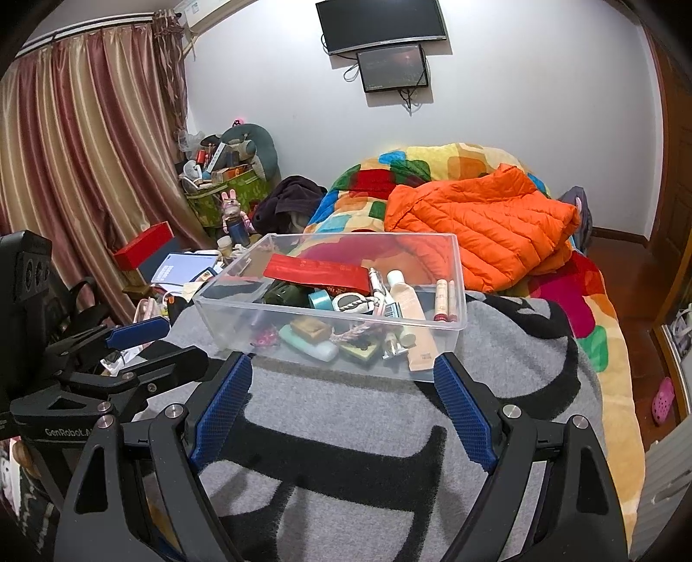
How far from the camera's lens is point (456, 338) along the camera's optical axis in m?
0.18

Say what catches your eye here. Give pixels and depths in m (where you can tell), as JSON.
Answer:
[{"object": "red envelope", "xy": [318, 273], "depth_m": 0.323}, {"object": "curtains", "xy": [87, 151]}]

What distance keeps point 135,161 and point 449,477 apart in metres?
2.14

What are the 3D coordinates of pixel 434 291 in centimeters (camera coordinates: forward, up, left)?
(32.5, -0.6, -11.9)

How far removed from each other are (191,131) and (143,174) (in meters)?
0.71

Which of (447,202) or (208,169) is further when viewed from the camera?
(208,169)

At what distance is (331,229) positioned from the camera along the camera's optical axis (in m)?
0.74

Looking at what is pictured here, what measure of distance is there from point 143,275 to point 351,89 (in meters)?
1.60

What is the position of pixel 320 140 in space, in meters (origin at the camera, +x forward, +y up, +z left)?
(1.672, 1.025, 0.136)

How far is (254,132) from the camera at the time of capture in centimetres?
167.1

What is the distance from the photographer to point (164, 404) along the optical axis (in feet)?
0.74

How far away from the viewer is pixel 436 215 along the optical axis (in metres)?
0.56

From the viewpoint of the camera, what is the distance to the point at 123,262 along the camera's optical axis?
897 millimetres

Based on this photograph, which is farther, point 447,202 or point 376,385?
point 447,202

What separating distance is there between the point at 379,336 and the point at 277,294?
0.14 metres

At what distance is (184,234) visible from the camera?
5.657ft

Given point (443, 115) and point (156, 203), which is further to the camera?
point (156, 203)

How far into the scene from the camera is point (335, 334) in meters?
0.21
